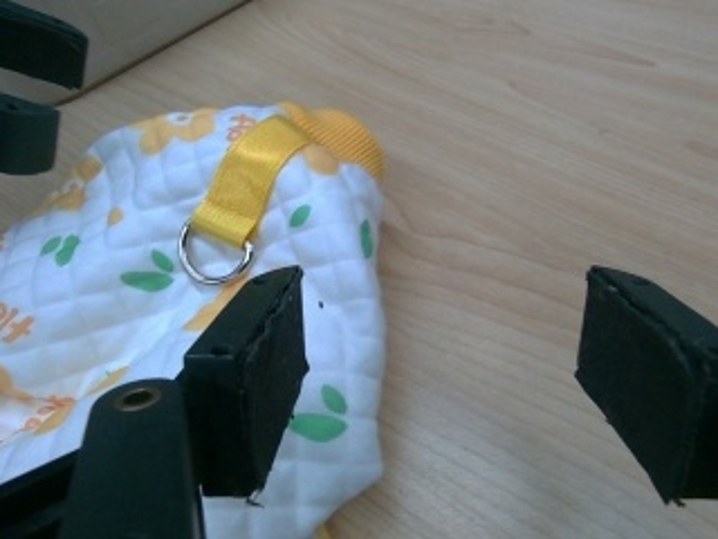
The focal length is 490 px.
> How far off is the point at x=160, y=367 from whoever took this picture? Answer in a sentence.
I'd estimate 124 mm.
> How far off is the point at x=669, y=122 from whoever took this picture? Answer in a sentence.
I'd estimate 209 mm.
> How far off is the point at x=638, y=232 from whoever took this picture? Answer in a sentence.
I'd estimate 176 mm.
